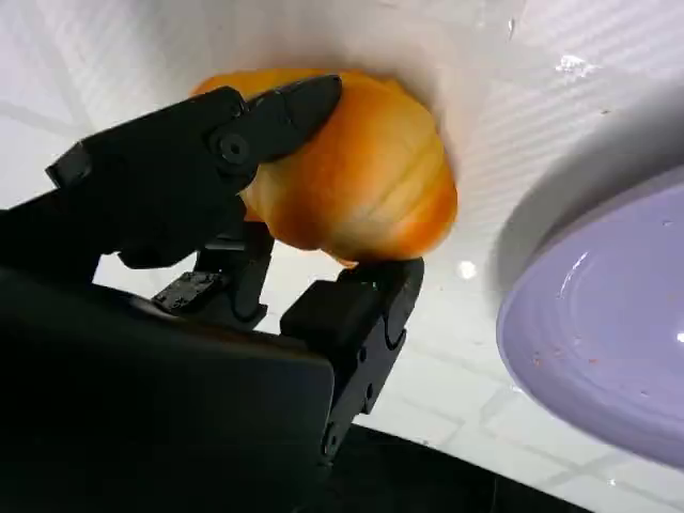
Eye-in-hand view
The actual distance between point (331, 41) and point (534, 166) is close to 0.079 m.
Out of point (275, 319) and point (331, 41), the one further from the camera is point (275, 319).
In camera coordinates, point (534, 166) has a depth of 0.141 m.
